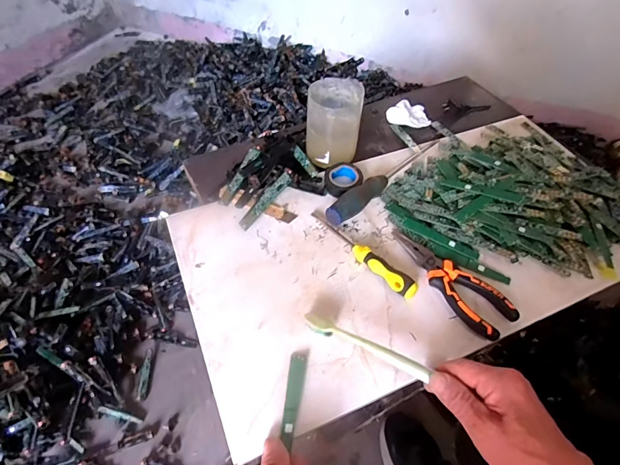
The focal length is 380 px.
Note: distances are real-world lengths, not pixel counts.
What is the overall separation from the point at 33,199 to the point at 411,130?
97.1 cm

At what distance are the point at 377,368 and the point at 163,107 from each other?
1163mm

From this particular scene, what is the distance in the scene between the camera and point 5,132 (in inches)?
45.04

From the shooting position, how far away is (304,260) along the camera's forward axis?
0.444 meters

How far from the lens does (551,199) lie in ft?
1.506

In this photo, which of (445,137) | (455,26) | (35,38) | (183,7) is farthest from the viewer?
(183,7)

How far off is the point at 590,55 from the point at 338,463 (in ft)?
3.964

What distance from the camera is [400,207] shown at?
0.495 m

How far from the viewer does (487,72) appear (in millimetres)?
1162

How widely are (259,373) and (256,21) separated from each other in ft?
4.358

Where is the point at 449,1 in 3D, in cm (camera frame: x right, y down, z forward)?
(39.2, -65.2, 107.8)

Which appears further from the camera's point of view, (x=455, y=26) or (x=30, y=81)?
(x=30, y=81)

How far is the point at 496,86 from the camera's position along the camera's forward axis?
118.1 centimetres

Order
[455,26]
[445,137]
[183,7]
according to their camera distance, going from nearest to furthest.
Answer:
1. [445,137]
2. [455,26]
3. [183,7]

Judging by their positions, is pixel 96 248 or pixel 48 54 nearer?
pixel 96 248

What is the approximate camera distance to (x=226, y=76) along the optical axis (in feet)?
4.374

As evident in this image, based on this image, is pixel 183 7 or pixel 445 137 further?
pixel 183 7

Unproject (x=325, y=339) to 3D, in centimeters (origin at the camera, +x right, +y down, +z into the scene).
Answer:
(1.6, 10.8, 38.4)

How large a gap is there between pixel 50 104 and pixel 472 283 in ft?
4.529

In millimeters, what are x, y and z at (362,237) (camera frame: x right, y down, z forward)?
(65, 6, 471)

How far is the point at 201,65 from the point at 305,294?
1.182 meters

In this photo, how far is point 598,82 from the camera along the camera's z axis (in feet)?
3.589

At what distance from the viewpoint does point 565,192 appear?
46.4cm
